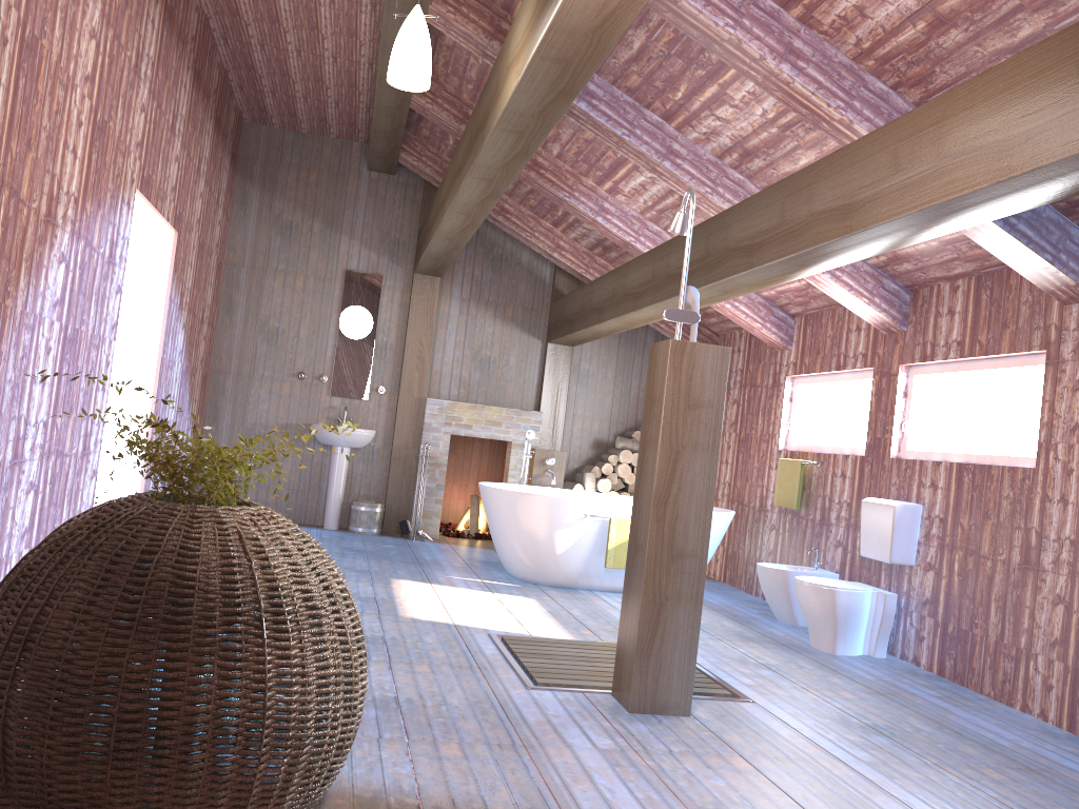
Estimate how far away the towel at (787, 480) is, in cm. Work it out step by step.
Endpoints: (791, 458), (786, 508)
Physical size ≈ 36.6 cm
Apparent size = √((791 - 786)² + (508 - 458)²) = 50 px
Focal length ≈ 930 px
Distance from the camera = focal length × physical size / apparent size = 930 × 36.6 / 50 = 680.8 cm
